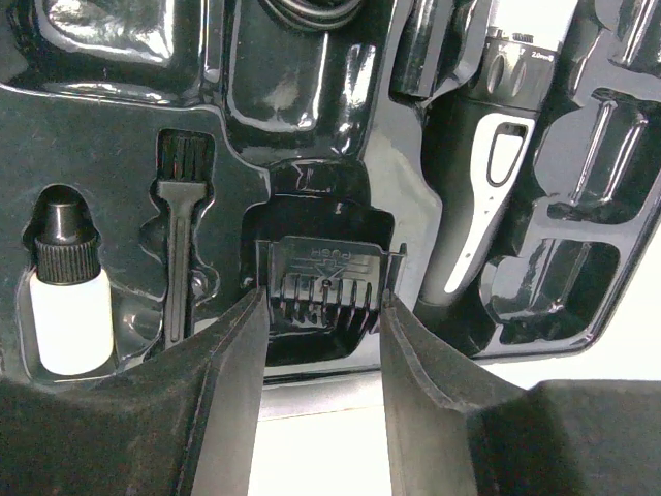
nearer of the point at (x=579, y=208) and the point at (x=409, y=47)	point at (x=409, y=47)
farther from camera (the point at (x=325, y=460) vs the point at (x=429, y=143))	point at (x=325, y=460)
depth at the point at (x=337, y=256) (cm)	14
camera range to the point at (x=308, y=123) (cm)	15
